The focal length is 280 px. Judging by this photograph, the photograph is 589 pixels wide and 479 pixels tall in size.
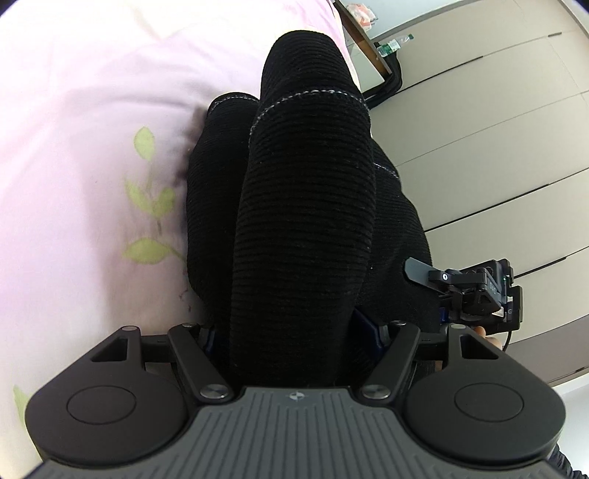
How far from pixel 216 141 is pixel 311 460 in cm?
14.8

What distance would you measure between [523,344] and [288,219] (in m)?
1.961

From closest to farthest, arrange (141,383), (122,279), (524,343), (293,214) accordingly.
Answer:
(141,383) < (293,214) < (122,279) < (524,343)

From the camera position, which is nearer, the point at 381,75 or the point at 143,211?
the point at 143,211

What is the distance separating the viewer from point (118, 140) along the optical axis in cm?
13.9

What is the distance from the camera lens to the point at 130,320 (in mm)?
115

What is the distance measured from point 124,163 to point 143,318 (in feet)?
0.305

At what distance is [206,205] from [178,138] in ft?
0.257

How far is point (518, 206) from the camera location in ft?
3.904

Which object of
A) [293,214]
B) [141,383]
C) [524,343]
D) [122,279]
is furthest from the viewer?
[524,343]

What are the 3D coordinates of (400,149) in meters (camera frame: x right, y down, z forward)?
(0.643, -0.595, 1.560)

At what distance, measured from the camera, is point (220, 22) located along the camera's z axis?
25.4 cm

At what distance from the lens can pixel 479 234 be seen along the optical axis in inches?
53.13

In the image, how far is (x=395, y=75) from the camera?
1.358 m

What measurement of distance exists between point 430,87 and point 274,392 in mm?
1864

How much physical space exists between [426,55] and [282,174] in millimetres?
1934

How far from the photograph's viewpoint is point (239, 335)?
0.090 metres

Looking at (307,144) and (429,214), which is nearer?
(307,144)

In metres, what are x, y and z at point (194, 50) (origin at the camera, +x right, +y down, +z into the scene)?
(-0.102, -0.192, 0.208)

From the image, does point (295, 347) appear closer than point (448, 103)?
Yes

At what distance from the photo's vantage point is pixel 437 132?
4.643 feet

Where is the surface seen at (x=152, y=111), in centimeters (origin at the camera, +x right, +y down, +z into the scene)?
(-10.5, -9.6, 16.2)

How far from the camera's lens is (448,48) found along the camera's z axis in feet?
4.061
